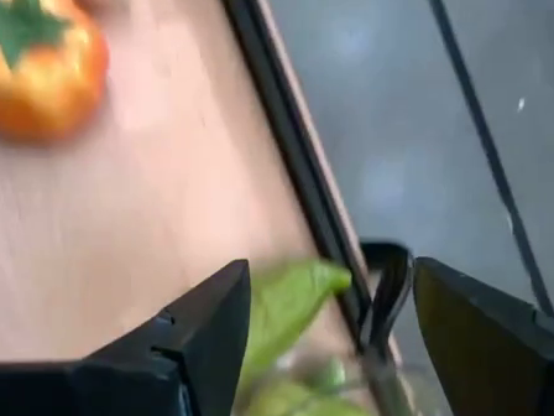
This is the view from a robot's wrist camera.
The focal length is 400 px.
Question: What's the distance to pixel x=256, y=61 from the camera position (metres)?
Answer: That's 0.296 m.

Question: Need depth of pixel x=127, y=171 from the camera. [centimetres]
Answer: Looks like 26.6 cm.

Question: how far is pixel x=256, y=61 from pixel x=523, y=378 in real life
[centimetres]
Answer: approx 27.5 cm

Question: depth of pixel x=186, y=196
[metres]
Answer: The depth is 0.279 m.

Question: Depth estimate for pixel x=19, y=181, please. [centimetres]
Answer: Around 24.2 cm.

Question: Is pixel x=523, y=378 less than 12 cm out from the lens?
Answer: Yep.

